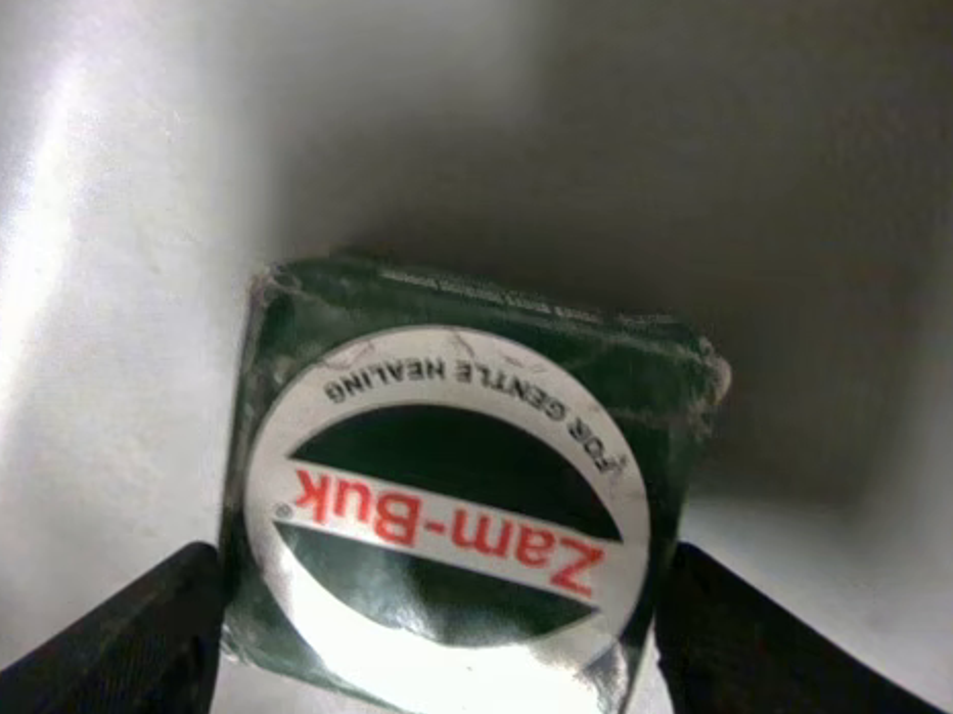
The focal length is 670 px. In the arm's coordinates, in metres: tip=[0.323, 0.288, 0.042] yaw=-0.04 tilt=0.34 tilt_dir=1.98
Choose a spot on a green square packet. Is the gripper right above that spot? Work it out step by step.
Green square packet: at (471, 430)
Going straight down, the gripper lands at: (425, 583)
Offset right in the image ~ 0.007 m
Offset up in the image ~ 0.024 m
Image right, in the arm's axes = (cos(yaw), sin(yaw)) = (cos(-0.04), sin(-0.04)) = (0.999, -0.040)
Image up, in the arm's axes = (-sin(yaw), cos(yaw)) = (0.040, 0.999)
Move = offset right * image right + offset up * image up = 0.007 * (0.999, -0.040) + 0.024 * (0.040, 0.999) = (0.008, 0.024) m
Goal = tip + move = (0.323, 0.288) + (0.008, 0.024) = (0.331, 0.312) m
Length of the move = sqrt(0.008**2 + 0.024**2) = 0.025 m
Lined up (within 0.02 m)? 0.025 >= 0.02, so no
